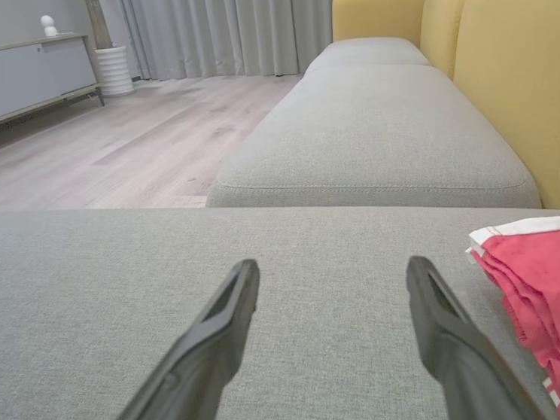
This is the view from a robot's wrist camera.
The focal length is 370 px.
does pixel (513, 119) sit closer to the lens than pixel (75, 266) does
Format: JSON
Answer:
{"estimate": false}
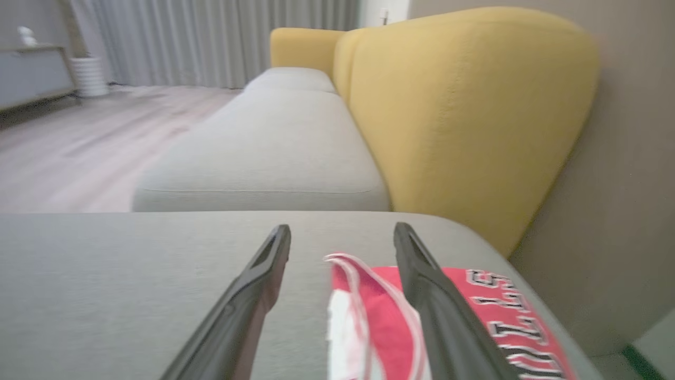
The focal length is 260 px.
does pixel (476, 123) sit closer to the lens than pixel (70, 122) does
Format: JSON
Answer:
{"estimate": true}
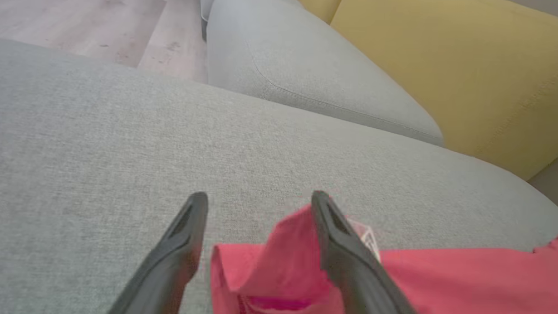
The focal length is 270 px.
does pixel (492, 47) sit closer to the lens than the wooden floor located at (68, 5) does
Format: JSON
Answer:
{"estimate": true}
